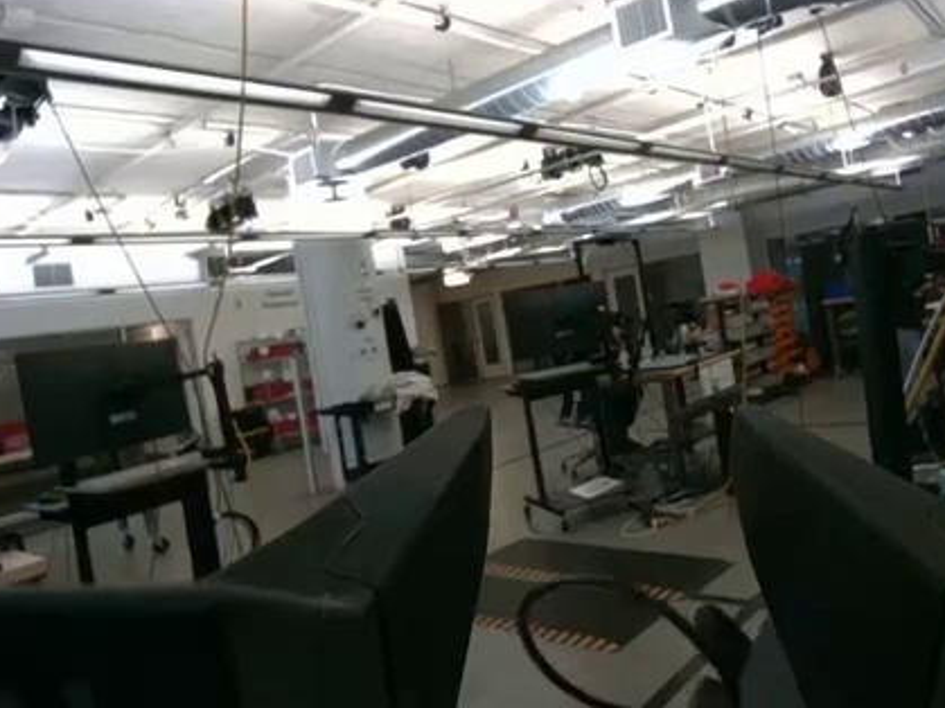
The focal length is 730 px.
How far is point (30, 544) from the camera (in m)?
2.712
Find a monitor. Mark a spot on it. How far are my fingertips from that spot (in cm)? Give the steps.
Where the fingertips would meet: pixel (615, 436), depth ≈ 11.0 cm
Monitor: pixel (102, 391), depth ≈ 277.5 cm
Forward = object depth - fingertip depth = 277.5 - 11.0 = 266.5 cm
Right of the fingertips ≈ -171.3 cm
Down from the fingertips ≈ 29.6 cm
Total distance = √(forward² + right² + down²) = √(266.5² + (-171.3)² + 29.6²) = 318.2 cm
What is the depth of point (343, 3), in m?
3.471
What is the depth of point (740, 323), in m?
5.440
